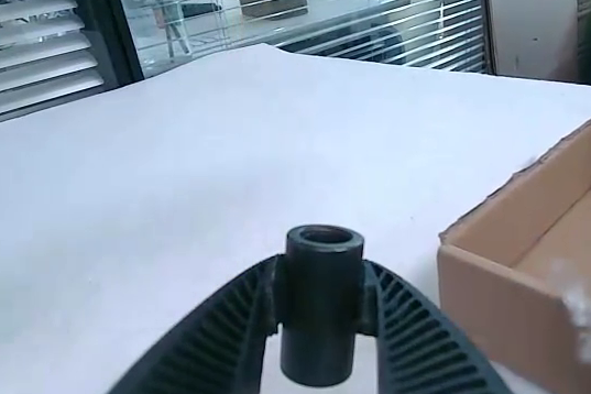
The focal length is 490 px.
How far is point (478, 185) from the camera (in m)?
0.286
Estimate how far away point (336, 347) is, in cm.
11.5
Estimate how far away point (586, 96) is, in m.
0.386
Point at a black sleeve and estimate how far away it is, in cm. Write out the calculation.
Location: (320, 325)
Edge pixels: (312, 386), (323, 225)
Apparent size = √((323 − 312)² + (386 − 225)²) = 161 px
Physical size ≈ 3.8 cm
Distance from the camera = focal length × physical size ÷ apparent size = 490 × 3.8 ÷ 161 = 11.6 cm
